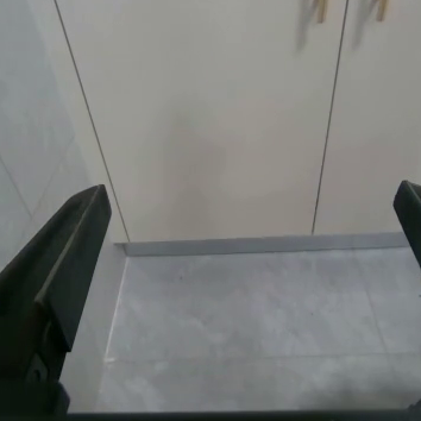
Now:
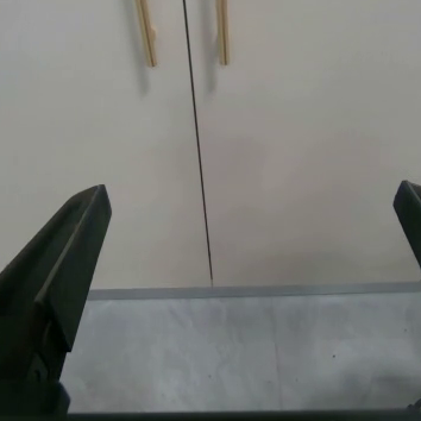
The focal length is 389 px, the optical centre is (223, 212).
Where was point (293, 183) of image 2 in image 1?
[401, 129]
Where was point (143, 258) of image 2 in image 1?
[260, 202]
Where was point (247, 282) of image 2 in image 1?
[343, 225]
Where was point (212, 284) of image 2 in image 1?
[312, 227]
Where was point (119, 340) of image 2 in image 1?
[225, 281]
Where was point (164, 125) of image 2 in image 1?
[310, 75]
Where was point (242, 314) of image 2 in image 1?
[329, 258]
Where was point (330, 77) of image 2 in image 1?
out of view
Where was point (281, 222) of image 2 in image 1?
[384, 166]
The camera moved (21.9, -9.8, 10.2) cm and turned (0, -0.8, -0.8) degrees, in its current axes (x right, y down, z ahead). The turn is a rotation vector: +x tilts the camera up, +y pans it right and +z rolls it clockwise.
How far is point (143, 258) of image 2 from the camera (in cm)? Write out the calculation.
Match in image 1: (260, 202)
Lens distortion: small
Corrected for the turn = (260, 202) rotated by (0, 0.8, 0.8) degrees = (266, 203)
Parallax in x = 266 - 143 = 123 px
Pixels from centre = 266 - 223 = 43 px
Depth = (focal length * move right - pixels from centre * move ahead) / parallax = (389 * 21.9 - 43 * 10.2) / 123 = (8519.1 - 438.6) / 123 = 8080.5 / 123 = 65.7 cm
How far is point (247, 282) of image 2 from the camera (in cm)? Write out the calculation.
Match in image 1: (343, 225)
Lens distortion: small
Corrected for the turn = (343, 225) rotated by (0, 0.8, 0.8) degrees = (349, 227)
Parallax in x = 349 - 247 = 102 px
Pixels from centre = 349 - 223 = 126 px
Depth = (focal length * move right - pixels from centre * move ahead) / parallax = (389 * 21.9 - 126 * 10.2) / 102 = (8519.1 - 1285.2) / 102 = 7233.9 / 102 = 70.9 cm
